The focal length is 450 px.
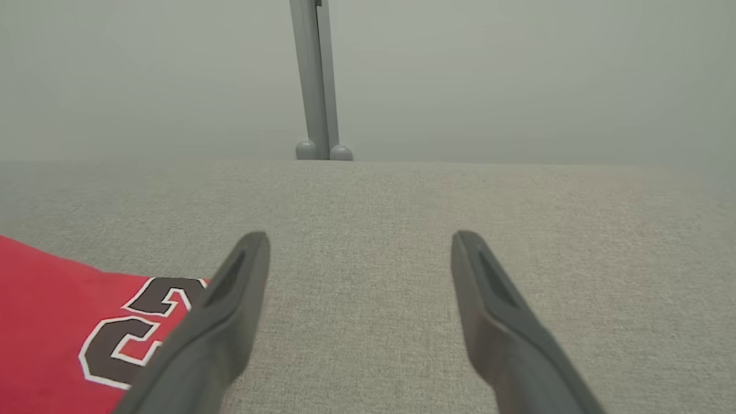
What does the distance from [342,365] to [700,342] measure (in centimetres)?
21.7

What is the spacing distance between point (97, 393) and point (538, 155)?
0.70 m

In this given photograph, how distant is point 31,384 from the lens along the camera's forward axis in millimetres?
219

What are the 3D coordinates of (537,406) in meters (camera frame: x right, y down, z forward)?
(0.025, 0.029, 0.067)

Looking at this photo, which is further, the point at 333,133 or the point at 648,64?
the point at 333,133

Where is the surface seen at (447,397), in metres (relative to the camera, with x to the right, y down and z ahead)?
(0.042, 0.102, 0.243)

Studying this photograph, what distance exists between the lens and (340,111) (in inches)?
29.70

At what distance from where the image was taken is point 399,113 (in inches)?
29.16

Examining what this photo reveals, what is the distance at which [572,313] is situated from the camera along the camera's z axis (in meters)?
0.29

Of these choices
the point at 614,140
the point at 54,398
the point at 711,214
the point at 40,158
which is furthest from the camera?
the point at 40,158

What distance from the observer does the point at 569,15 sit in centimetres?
62.3

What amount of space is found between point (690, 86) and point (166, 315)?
0.74m

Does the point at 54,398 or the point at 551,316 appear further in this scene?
the point at 551,316

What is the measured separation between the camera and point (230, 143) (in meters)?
0.83

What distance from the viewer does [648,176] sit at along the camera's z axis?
446mm

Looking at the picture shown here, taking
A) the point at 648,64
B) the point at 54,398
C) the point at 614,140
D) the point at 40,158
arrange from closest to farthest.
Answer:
1. the point at 54,398
2. the point at 648,64
3. the point at 614,140
4. the point at 40,158

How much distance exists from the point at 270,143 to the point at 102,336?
61.5cm

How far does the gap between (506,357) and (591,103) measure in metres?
0.71

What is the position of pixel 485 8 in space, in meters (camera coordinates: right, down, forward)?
(0.164, -0.279, 0.632)

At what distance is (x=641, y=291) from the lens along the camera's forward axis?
0.31 metres

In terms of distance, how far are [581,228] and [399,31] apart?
0.43 meters

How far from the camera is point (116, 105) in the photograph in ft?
2.66

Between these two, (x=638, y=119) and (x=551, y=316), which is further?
(x=638, y=119)
